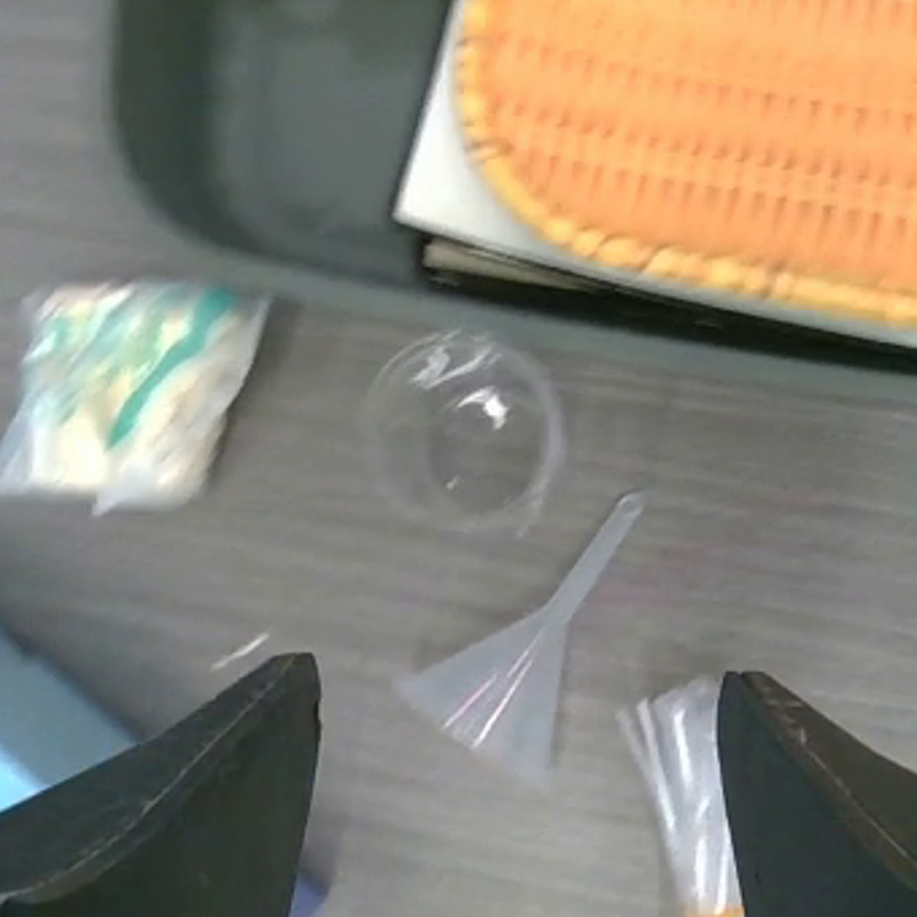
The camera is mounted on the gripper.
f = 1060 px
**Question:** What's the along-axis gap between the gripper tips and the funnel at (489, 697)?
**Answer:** ~12.6 cm

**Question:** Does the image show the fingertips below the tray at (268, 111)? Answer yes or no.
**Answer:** Yes

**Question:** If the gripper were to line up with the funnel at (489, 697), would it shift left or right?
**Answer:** Left

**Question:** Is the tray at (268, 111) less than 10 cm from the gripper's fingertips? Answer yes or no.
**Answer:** No

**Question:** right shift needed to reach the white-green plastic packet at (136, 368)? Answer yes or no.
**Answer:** No

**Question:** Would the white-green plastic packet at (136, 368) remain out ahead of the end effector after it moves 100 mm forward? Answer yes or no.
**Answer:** Yes

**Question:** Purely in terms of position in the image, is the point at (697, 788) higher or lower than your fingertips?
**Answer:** Lower

